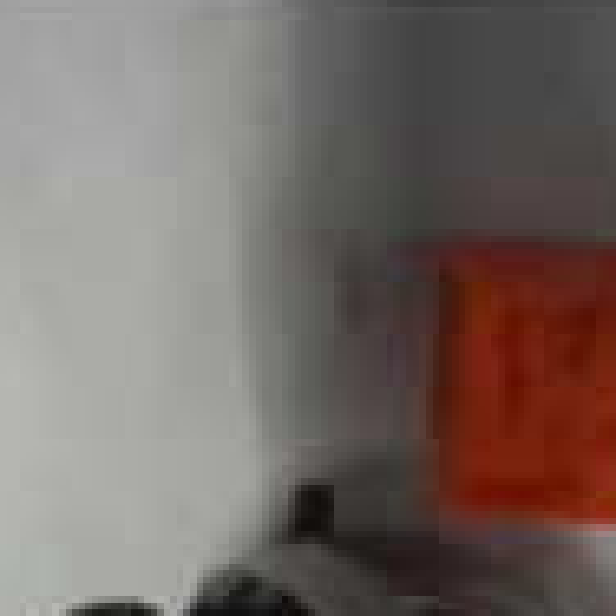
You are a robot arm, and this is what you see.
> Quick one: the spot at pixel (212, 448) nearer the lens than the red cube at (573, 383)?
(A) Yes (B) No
(B) No
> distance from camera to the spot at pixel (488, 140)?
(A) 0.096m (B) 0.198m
(B) 0.198m
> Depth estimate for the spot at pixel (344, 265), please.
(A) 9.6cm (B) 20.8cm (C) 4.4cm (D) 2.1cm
(B) 20.8cm
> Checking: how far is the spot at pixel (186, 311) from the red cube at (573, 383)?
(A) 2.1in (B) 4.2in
(B) 4.2in
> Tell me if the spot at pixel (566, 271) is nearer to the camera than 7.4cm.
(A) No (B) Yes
(A) No
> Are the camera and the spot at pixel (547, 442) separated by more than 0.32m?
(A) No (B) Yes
(A) No
